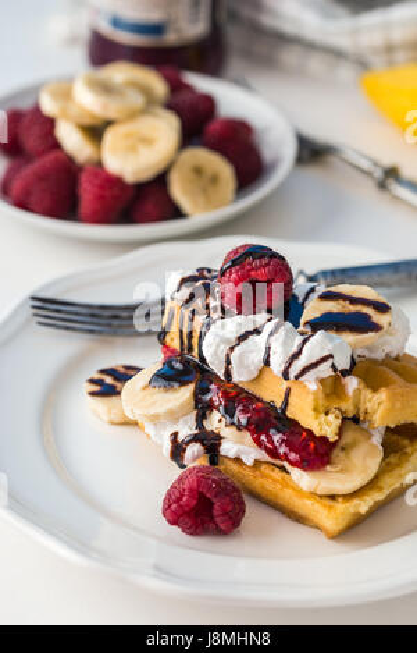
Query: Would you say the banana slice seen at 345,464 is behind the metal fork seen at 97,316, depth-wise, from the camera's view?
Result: no
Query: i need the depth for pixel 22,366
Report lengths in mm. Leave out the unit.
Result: 565
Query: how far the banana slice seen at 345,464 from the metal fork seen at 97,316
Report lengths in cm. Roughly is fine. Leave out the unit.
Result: 14
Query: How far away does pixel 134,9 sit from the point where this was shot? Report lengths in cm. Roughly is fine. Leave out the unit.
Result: 79
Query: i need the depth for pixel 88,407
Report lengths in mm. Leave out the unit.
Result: 549
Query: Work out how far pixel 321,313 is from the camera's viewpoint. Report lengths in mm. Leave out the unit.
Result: 507
